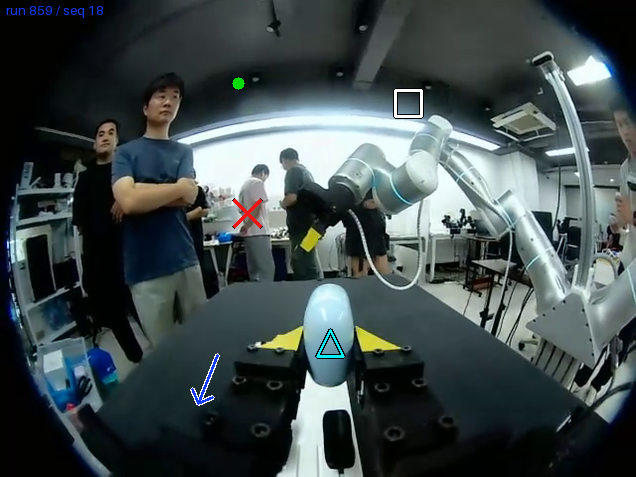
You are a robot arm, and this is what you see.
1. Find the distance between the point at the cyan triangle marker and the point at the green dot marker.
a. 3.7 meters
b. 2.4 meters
a
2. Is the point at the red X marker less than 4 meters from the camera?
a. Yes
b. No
a
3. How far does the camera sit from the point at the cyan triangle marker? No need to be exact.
0.1 meters
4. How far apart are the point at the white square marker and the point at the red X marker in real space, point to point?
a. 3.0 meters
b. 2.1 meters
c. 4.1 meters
a
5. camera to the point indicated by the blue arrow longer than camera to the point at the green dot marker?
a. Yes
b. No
b
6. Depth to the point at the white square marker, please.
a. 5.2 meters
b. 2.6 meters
b
